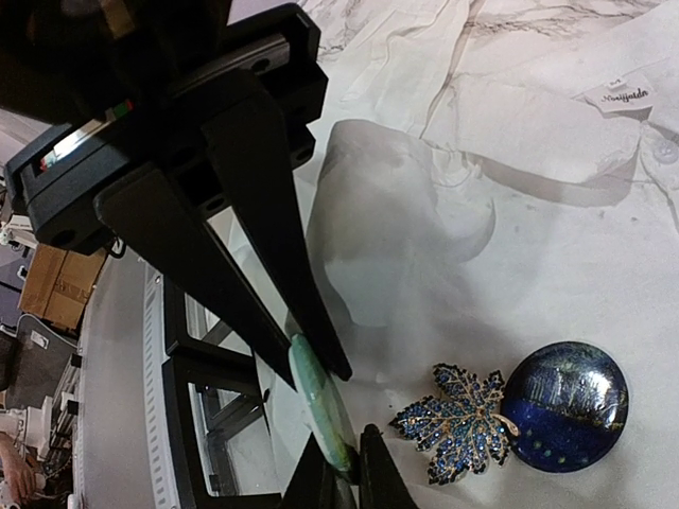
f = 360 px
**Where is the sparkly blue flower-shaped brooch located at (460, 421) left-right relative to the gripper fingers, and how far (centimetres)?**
The TCP must translate sideways to align with the sparkly blue flower-shaped brooch located at (460, 421), by 4.0 centimetres to the right.

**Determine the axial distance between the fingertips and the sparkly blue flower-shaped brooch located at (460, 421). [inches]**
The sparkly blue flower-shaped brooch located at (460, 421) lies ahead of the gripper tips, along the gripper axis, by 0.5 inches.

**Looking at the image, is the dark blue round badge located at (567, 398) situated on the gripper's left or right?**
Measured against the claw, the dark blue round badge located at (567, 398) lies right.

